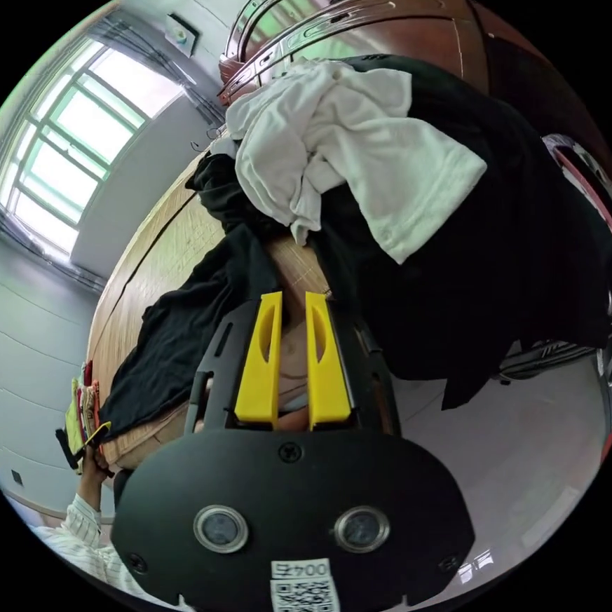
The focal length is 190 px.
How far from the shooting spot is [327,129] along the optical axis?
0.600 feet

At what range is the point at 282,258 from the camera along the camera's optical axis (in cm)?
31.5

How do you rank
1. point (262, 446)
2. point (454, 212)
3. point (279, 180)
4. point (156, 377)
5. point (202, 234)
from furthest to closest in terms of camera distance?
point (202, 234)
point (156, 377)
point (279, 180)
point (454, 212)
point (262, 446)

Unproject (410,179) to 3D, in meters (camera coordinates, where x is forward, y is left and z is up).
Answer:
(0.153, -0.104, 0.122)

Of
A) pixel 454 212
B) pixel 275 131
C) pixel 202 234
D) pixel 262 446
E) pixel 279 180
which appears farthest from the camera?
pixel 202 234

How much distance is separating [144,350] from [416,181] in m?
0.663

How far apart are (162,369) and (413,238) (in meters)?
0.488

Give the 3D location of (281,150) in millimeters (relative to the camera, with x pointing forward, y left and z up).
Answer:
(206, 30, 202)

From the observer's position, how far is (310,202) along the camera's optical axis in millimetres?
240

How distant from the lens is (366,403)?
6.4 centimetres

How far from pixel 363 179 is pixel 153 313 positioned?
1.802 ft

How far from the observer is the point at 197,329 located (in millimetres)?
325

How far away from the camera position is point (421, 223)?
6.28 inches

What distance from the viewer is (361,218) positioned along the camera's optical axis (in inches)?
8.29

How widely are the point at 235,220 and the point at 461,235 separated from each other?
1.251 feet

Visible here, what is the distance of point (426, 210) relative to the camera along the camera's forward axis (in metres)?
0.153

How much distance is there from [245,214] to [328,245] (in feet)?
0.644

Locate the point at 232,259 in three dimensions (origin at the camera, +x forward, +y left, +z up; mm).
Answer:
(333, 133, 84)

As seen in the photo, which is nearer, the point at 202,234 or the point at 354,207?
the point at 354,207

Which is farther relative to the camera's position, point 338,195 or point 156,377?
point 156,377

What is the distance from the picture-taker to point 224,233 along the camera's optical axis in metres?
0.453

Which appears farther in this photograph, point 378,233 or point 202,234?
point 202,234

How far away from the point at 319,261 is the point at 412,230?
128 millimetres
